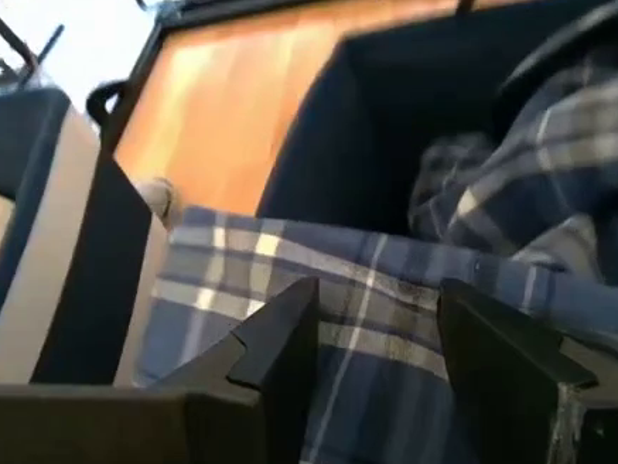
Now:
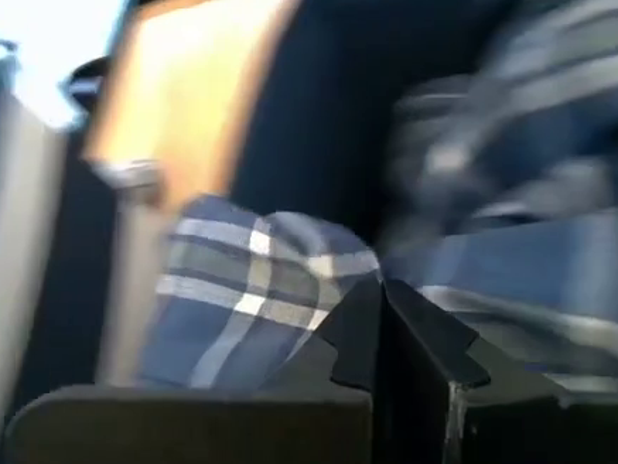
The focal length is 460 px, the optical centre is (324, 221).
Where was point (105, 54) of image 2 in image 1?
[129, 76]
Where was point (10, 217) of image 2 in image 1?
[53, 220]
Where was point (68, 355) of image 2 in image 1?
[87, 355]
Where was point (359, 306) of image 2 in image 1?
on the gripper
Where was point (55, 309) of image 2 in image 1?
[81, 309]
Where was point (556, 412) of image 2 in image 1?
on the gripper
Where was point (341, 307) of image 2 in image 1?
on the gripper
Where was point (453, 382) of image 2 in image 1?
on the gripper
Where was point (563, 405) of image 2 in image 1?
on the gripper
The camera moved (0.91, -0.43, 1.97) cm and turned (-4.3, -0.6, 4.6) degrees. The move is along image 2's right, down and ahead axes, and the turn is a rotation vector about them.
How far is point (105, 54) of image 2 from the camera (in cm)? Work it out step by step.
Same point in image 1: (129, 76)
Lens distortion: small
Without the rotation = (129, 76) rotated by (4.3, 0.6, -4.6) degrees = (117, 54)
Parallax in x = 117 - 105 = 12 px
Pixels from centre = 117 - 324 = -207 px
Depth = (focal length * move right - pixels from centre * move ahead) / parallax = (460 * 0.91 - (-207) * 1.97) / 12 = (418.6 - (-407.79)) / 12 = 826.39 / 12 = 68.9 cm
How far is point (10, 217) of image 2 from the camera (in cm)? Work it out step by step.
Same point in image 1: (53, 220)
Lens distortion: small
Without the rotation = (53, 220) rotated by (4.3, 0.6, -4.6) degrees = (59, 207)
Parallax in x = 59 - 10 = 49 px
Pixels from centre = 59 - 324 = -265 px
Depth = (focal length * move right - pixels from centre * move ahead) / parallax = (460 * 0.91 - (-265) * 1.97) / 49 = (418.6 - (-522.05)) / 49 = 940.65 / 49 = 19.2 cm
